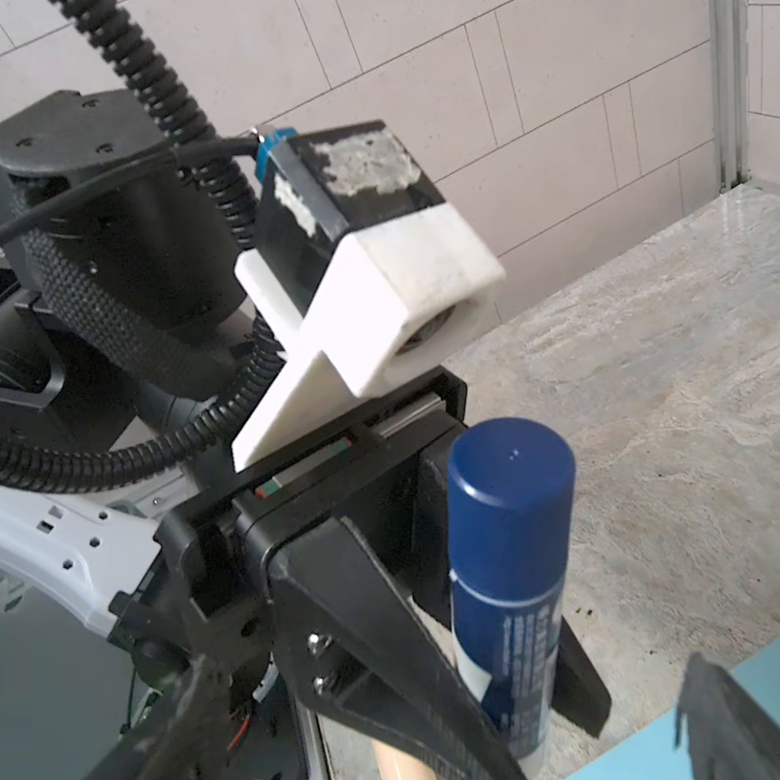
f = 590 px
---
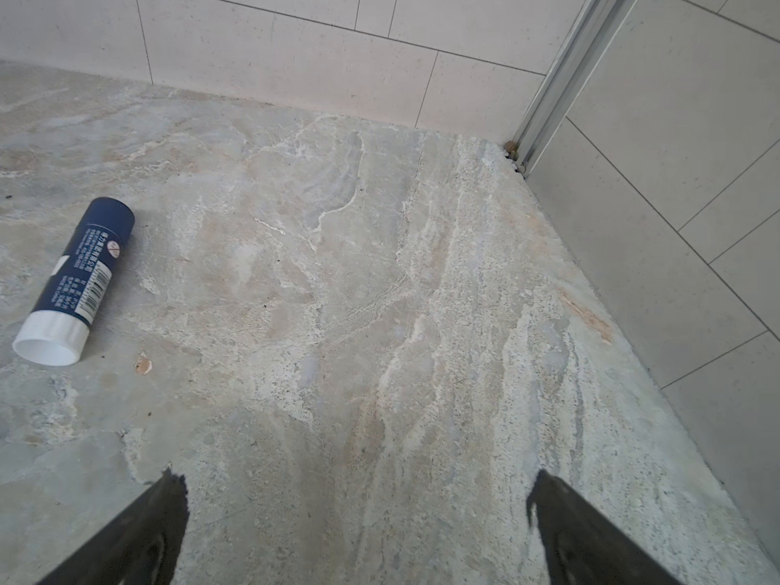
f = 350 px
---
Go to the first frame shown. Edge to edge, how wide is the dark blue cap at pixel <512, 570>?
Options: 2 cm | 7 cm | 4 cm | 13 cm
2 cm
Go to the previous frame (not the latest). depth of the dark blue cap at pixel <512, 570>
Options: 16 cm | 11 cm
11 cm
